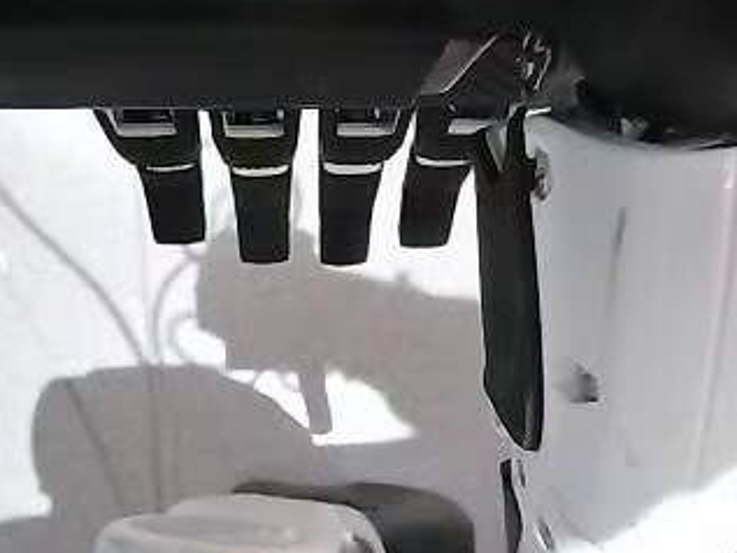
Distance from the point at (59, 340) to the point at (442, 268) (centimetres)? 25.8 centimetres
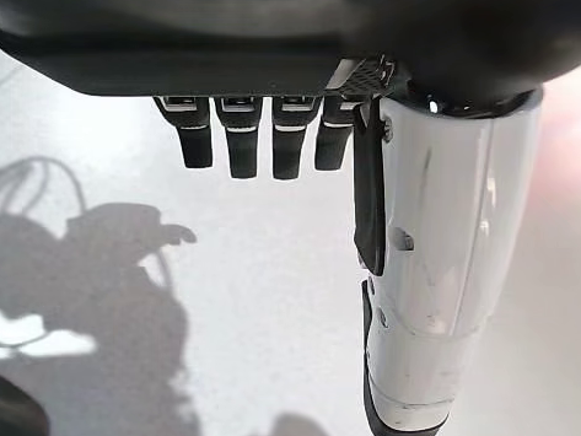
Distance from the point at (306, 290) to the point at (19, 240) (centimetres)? 29.4 centimetres
